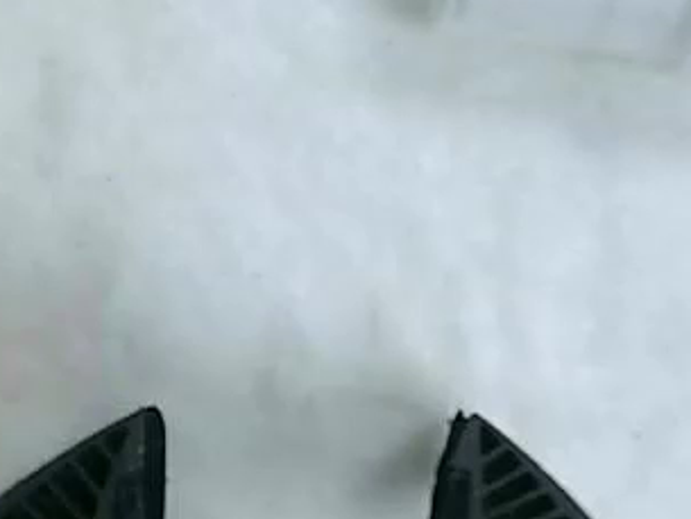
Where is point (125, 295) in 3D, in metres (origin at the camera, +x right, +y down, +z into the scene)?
(-0.026, 0.004, 0.119)

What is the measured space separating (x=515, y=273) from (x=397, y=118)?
2.3 centimetres

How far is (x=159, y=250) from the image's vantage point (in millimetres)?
119

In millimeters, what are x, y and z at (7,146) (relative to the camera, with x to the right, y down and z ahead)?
(-39, -13, 116)

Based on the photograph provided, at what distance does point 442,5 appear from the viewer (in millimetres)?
120

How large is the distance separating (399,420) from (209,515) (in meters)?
0.026

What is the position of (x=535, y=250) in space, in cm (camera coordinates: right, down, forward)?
(2.2, -0.1, 12.4)

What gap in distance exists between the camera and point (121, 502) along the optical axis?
107 mm

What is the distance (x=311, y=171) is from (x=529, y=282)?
1.15 inches

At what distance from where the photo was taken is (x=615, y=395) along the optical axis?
127 mm

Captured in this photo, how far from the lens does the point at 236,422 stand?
0.122 metres

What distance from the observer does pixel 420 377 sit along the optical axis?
0.124 metres

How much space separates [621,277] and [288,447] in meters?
0.045

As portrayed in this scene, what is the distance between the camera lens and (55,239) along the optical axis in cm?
11.8

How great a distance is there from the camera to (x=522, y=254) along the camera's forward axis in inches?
4.89

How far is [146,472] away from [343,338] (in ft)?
0.093

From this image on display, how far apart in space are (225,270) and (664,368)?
5.4cm

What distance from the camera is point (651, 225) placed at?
0.412 ft
